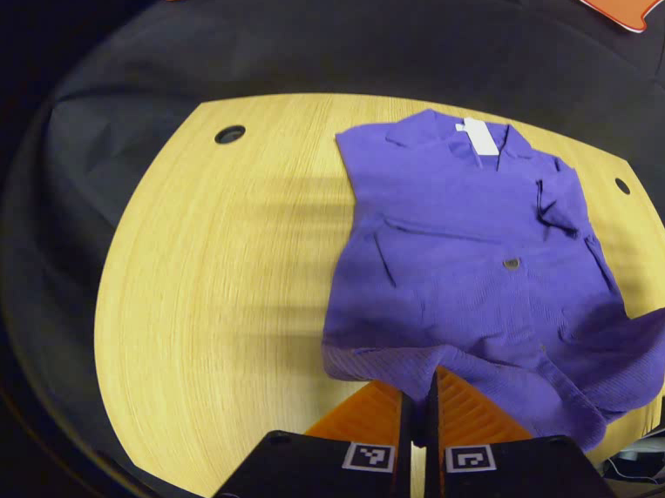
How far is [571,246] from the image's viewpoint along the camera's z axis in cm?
29.5

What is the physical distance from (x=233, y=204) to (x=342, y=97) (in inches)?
12.50

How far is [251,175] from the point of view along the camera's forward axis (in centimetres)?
38.9

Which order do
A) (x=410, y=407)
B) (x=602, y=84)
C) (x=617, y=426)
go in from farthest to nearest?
(x=602, y=84)
(x=617, y=426)
(x=410, y=407)

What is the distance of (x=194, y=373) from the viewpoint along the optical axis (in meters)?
0.26

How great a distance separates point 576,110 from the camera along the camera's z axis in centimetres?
35.5

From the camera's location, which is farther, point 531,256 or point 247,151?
point 247,151

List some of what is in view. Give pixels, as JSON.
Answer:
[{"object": "black cloth wall", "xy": [383, 37]}]

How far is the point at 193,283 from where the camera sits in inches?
12.37

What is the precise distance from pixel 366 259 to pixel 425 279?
0.07m

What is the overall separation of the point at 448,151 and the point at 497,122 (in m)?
0.21

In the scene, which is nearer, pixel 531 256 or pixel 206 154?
pixel 531 256

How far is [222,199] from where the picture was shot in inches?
14.62

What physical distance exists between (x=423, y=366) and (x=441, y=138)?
0.42 m

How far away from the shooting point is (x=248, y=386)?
25.4 centimetres

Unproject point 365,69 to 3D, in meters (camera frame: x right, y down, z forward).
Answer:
(0.028, -0.369, 0.408)

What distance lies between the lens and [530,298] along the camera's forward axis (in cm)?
26.9

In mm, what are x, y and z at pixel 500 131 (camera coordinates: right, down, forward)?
(307, -272, 429)
